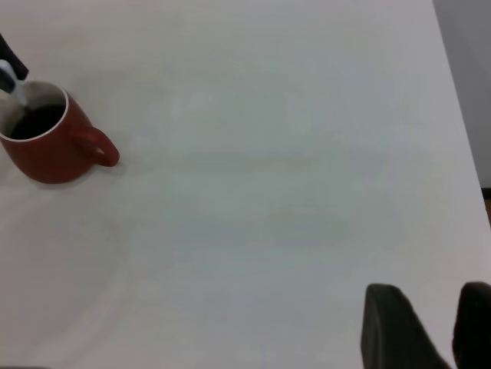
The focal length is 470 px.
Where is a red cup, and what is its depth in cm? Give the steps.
Location: (58, 155)
Edges: (18, 168), (82, 111)
Apparent span = √((82 - 18)² + (168 - 111)²) = 86 px
True span ≈ 10.0 cm
Distance = focal length × true span / apparent span = 470 × 10.0 / 86 = 54.7 cm
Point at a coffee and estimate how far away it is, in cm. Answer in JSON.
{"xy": [38, 121], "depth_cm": 55.6}
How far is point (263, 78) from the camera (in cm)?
62.8
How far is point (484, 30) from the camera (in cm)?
81.8
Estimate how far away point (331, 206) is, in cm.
52.8
